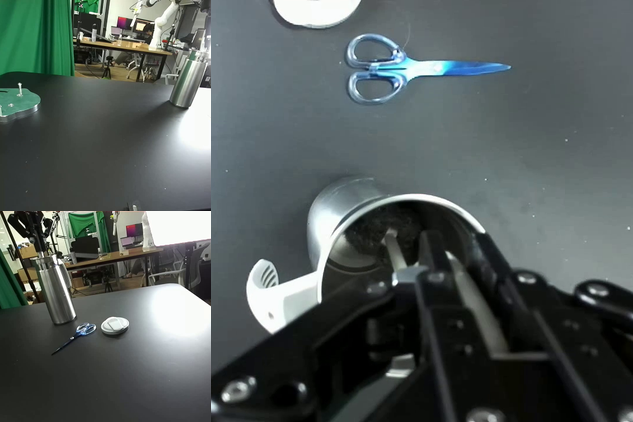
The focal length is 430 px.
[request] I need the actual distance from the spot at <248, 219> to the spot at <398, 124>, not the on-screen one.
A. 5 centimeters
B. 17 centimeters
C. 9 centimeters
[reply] B
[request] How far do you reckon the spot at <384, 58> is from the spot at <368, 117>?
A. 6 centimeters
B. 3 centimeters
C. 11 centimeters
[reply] A
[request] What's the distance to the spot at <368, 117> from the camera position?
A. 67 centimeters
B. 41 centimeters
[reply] B
